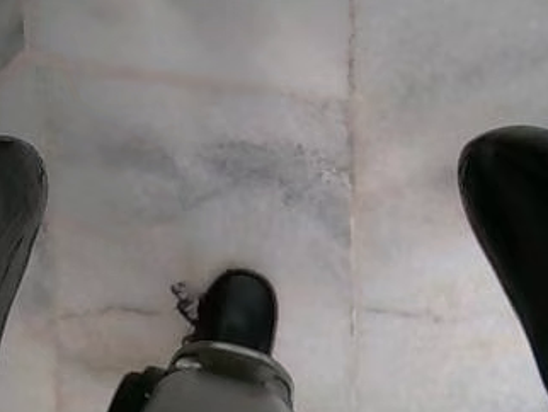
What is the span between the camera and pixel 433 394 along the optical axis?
2.088 feet

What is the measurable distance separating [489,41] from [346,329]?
0.920 ft

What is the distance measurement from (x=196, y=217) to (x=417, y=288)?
204 mm

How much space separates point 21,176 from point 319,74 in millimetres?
543

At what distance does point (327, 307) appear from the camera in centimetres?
62.8

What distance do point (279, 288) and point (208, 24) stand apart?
0.809 ft

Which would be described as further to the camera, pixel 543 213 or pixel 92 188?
pixel 92 188

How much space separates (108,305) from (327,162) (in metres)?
0.239

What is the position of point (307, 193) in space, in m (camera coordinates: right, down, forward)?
(0.028, -0.011, 0.623)

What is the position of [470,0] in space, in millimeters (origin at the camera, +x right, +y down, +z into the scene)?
(169, -179, 618)

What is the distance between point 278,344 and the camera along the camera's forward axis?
630 millimetres

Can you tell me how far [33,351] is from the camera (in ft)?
2.050

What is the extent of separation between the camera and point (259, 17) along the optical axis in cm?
61.4

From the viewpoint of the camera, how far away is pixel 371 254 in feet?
2.054

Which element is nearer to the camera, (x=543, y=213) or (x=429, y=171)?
(x=543, y=213)

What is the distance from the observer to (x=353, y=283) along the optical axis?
62.7cm

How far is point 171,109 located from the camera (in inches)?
24.28

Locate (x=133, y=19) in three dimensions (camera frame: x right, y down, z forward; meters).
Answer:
(-0.129, -0.171, 0.611)

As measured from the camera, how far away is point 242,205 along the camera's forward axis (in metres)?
0.622

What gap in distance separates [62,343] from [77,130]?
0.655ft

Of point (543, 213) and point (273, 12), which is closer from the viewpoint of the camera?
point (543, 213)
